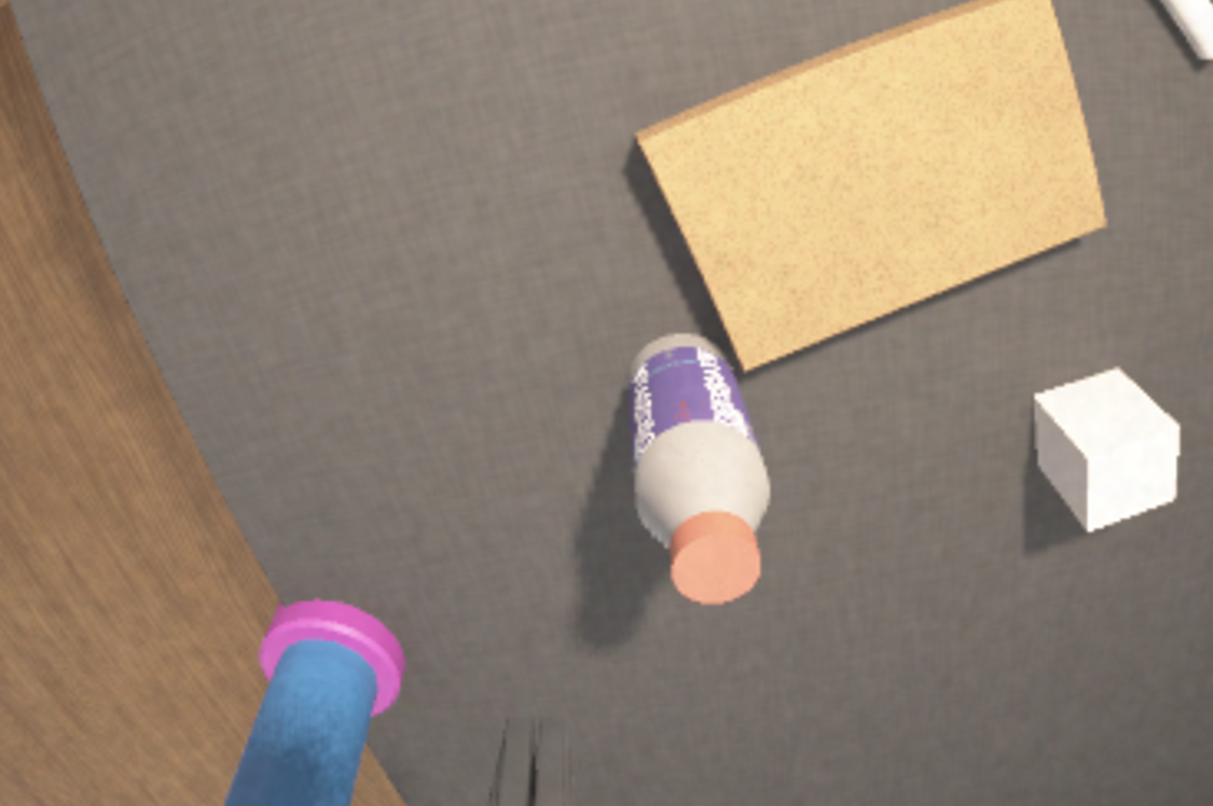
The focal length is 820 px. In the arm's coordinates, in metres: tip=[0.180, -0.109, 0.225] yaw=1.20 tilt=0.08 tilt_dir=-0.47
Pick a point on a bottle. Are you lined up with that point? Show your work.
Bottle: pixel (695, 467)
Going straight down, the gripper lands at: (569, 285)
Error right in the picture ≈ 0.046 m
Error up in the picture ≈ -0.028 m
Picture right, in the arm's axes = (cos(yaw), sin(yaw)) = (cos(1.20), sin(1.20)) = (0.362, 0.932)
Picture up, in the arm's axes = (-sin(yaw), cos(yaw)) = (-0.932, 0.362)
Move = error right × picture right + error up × picture up = 0.046 × (0.362, 0.932) + (-0.028) × (-0.932, 0.362) = (0.043, 0.033) m
New position = tip + move = (0.180, -0.109) + (0.043, 0.033) = (0.223, -0.076) m
Distance to move = √(0.043² + 0.033²) = 0.054 m
Lined up (within 0.02 m)? 0.054 ≥ 0.02, so no
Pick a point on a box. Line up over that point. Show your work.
Box: pixel (880, 173)
Going straight down, the gripper lands at: (569, 285)
Error right in the picture ≈ 0.128 m
Error up in the picture ≈ 0.064 m
Picture right, in the arm's axes = (cos(yaw), sin(yaw)) = (cos(1.20), sin(1.20)) = (0.362, 0.932)
Picture up, in the arm's axes = (-sin(yaw), cos(yaw)) = (-0.932, 0.362)
Move = error right × picture right + error up × picture up = 0.128 × (0.362, 0.932) + 0.064 × (-0.932, 0.362) = (-0.013, 0.142) m
New position = tip + move = (0.180, -0.109) + (-0.013, 0.142) = (0.167, 0.033) m
Distance to move = √((-0.013)² + 0.142²) = 0.143 m
Lined up before moving (within 0.02 m)? 0.143 ≥ 0.02, so no
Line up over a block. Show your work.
Block: pixel (1105, 447)
Going straight down, the gripper lands at: (569, 285)
Error right in the picture ≈ 0.254 m
Error up in the picture ≈ -0.043 m
Picture right, in the arm's axes = (cos(yaw), sin(yaw)) = (cos(1.20), sin(1.20)) = (0.362, 0.932)
Picture up, in the arm's axes = (-sin(yaw), cos(yaw)) = (-0.932, 0.362)
Move = error right × picture right + error up × picture up = 0.254 × (0.362, 0.932) + (-0.043) × (-0.932, 0.362) = (0.132, 0.221) m
New position = tip + move = (0.180, -0.109) + (0.132, 0.221) = (0.312, 0.112) m
Distance to move = √(0.132² + 0.221²) = 0.257 m
Lined up before moving (within 0.02 m)? 0.257 ≥ 0.02, so no
